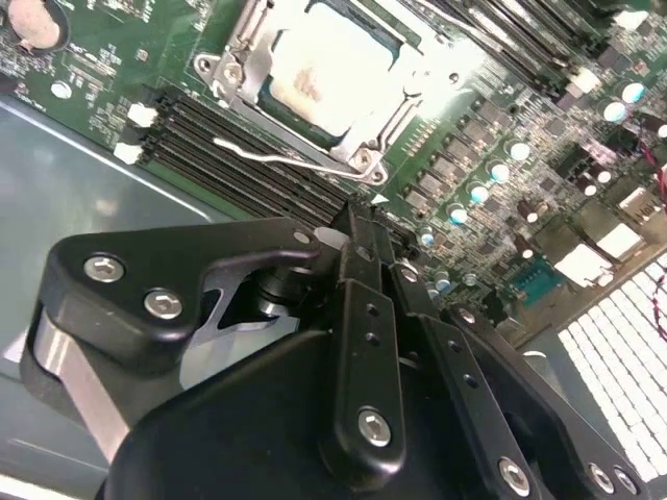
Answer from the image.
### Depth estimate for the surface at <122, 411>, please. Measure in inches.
Somewhere near 2.4 inches.

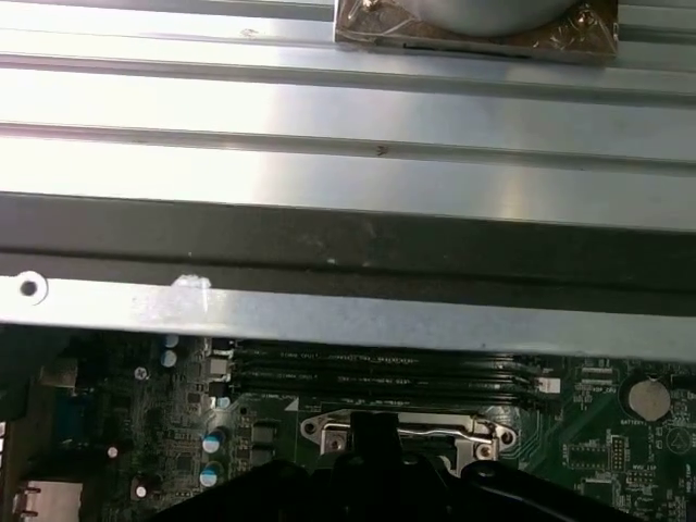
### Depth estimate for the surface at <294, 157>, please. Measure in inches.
Somewhere near 9.5 inches.

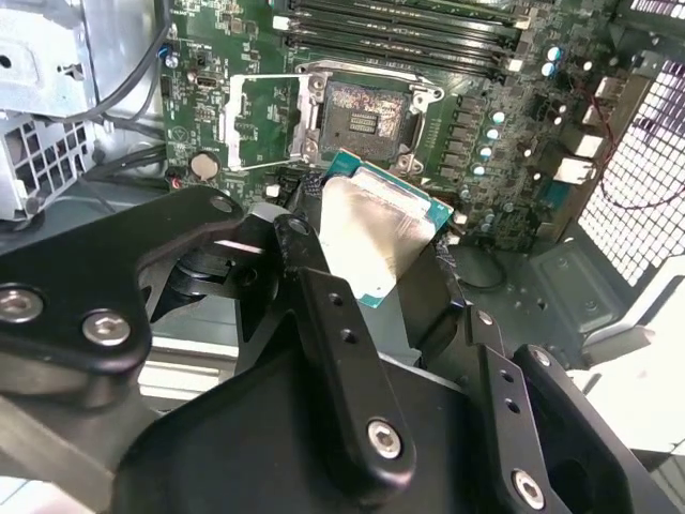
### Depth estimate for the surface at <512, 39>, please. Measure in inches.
Somewhere near 10.4 inches.

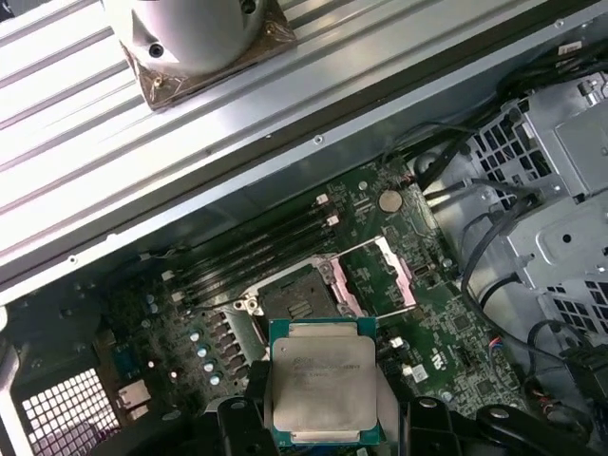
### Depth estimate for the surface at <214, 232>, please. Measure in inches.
Somewhere near 13.3 inches.

